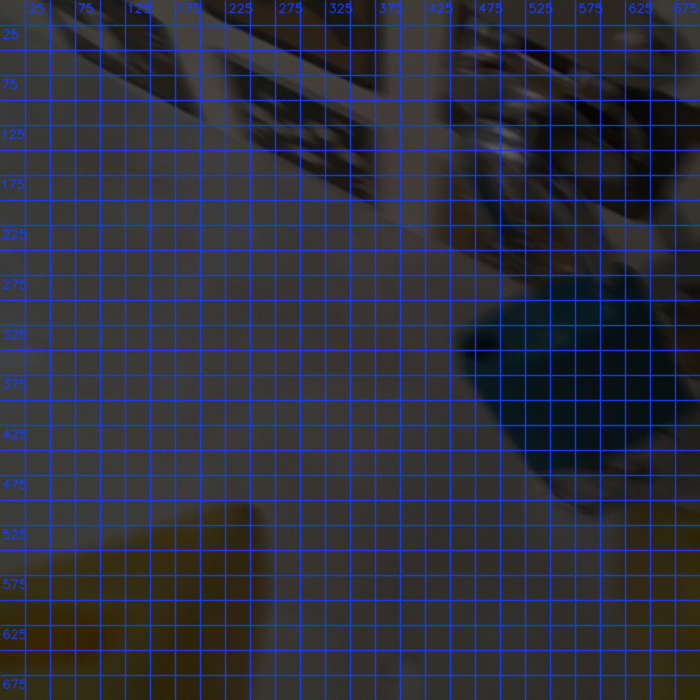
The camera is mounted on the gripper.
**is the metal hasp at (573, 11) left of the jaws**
No

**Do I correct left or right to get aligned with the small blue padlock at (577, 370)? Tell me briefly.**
Right, I think.

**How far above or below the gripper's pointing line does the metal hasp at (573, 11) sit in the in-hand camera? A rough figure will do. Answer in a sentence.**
Jog 6 cm up.

